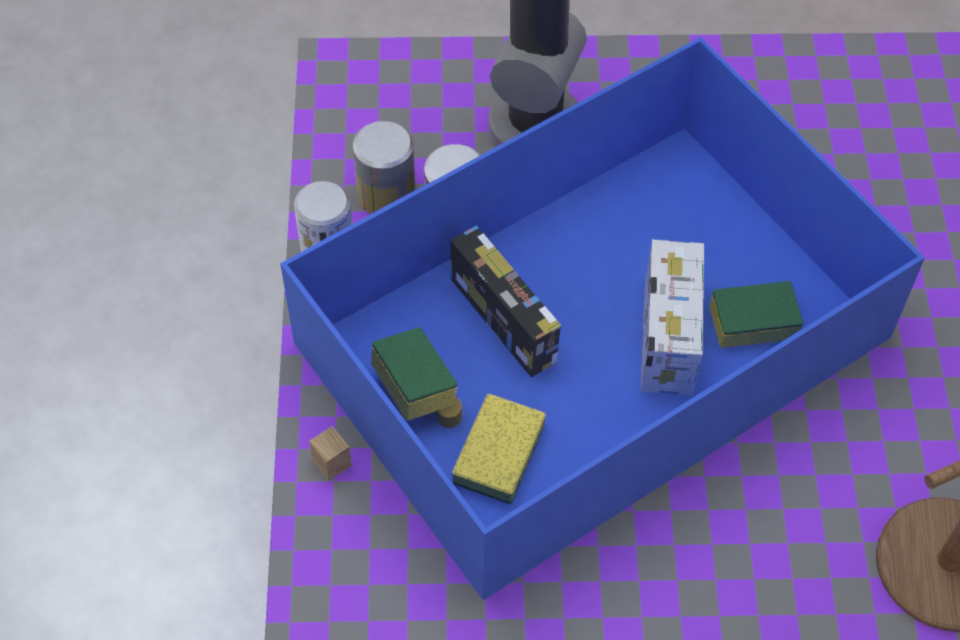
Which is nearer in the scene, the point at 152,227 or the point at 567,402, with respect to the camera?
the point at 567,402

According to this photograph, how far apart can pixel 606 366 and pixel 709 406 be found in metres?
0.208

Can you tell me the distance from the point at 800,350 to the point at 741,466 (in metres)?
0.161

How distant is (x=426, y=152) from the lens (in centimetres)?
208.1

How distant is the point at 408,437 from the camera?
167.2 centimetres

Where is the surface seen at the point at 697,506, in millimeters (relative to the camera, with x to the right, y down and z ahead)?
(246, 211, 1809)

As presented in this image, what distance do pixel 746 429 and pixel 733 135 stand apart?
0.387m

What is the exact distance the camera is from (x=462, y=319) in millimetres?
1939

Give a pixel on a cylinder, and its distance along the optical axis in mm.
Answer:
(450,415), 1837 mm

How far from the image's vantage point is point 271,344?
274.5cm

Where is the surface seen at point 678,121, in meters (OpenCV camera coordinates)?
(0.258, -0.258, 2.078)

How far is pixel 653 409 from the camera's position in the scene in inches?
73.75

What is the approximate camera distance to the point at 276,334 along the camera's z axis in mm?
2756

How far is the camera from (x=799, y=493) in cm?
181.9

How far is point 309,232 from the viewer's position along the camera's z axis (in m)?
1.888

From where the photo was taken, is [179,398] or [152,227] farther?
[152,227]

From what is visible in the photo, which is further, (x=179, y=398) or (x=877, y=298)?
(x=179, y=398)

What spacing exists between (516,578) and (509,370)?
0.266 m
